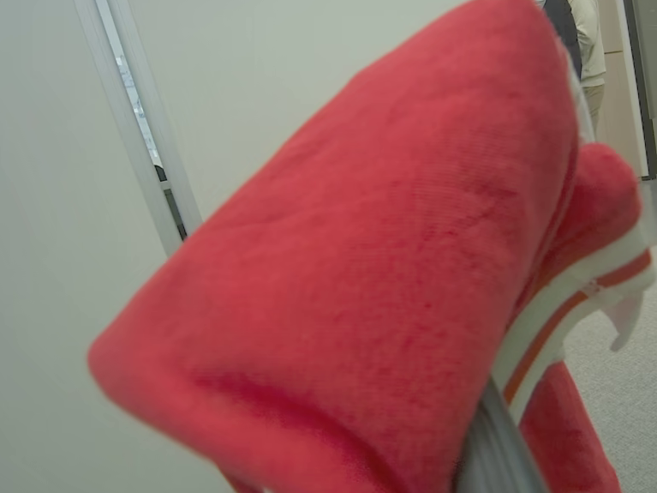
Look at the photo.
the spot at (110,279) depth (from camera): 84 centimetres
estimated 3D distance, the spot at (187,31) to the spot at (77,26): 18 centimetres
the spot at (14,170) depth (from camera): 79 centimetres
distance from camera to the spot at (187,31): 88 centimetres
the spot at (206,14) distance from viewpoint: 89 centimetres
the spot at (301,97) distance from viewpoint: 95 centimetres
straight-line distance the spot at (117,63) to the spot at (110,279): 40 centimetres
